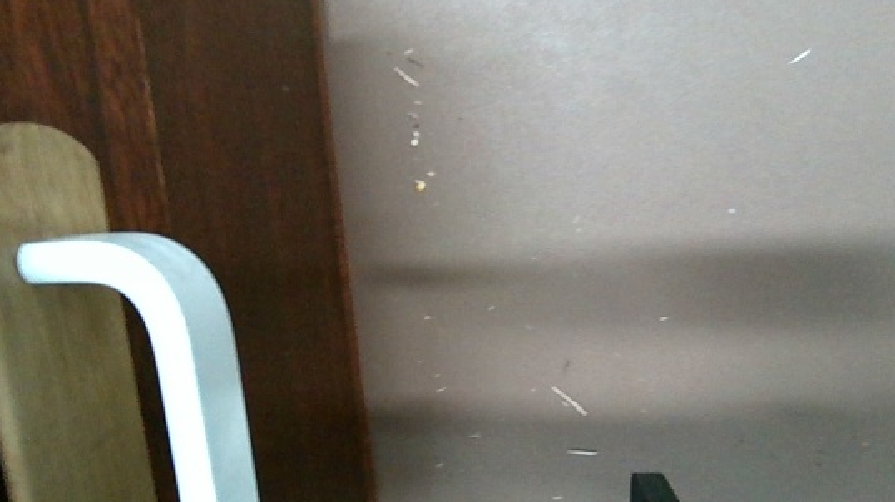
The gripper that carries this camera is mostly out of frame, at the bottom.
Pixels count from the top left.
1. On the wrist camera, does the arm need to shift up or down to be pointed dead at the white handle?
Up.
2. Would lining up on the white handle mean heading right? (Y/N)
N.
